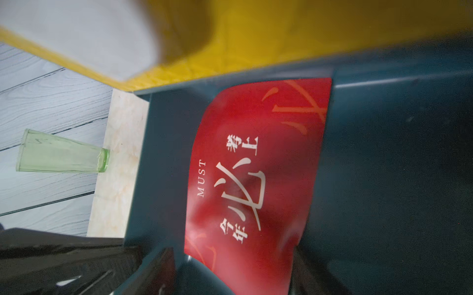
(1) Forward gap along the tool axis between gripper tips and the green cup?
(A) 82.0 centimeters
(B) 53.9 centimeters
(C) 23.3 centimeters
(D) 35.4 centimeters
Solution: C
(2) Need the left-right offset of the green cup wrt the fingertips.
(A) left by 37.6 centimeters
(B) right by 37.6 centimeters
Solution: A
